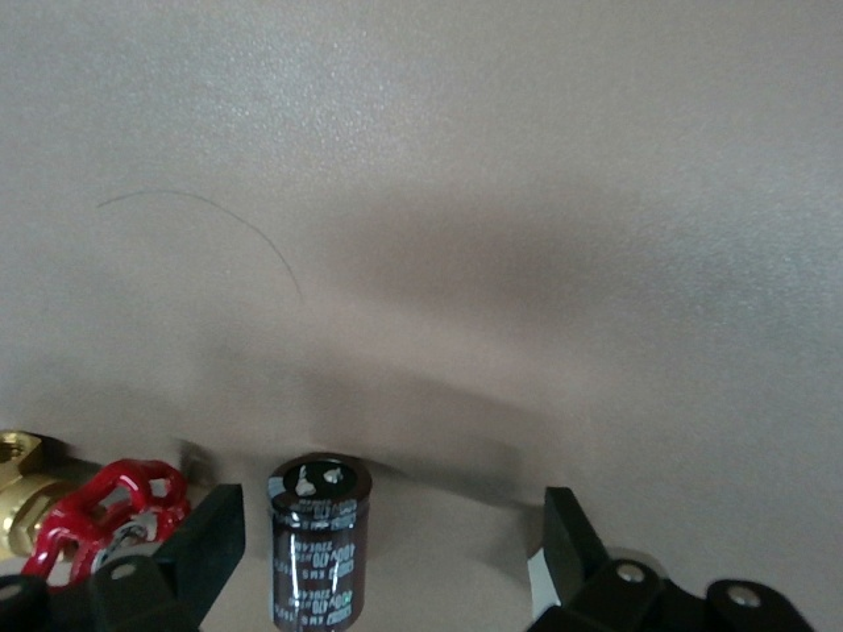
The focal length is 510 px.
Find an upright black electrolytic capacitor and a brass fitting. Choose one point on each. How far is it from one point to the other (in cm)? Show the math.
Upright black electrolytic capacitor: at (319, 547), depth ≈ 14.0 cm
Brass fitting: at (112, 507), depth ≈ 13.7 cm
Offset in the image plane ≈ 5.7 cm
Depth offset = 14.0 - 13.7 = 0.3 cm
Distance = sqrt(offset in the image plane^2 + depth offset^2) = sqrt(5.7^2 + 0.3^2) = 5.7 cm
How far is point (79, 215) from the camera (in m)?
0.15
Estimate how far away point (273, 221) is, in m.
0.14
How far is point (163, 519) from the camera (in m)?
0.15
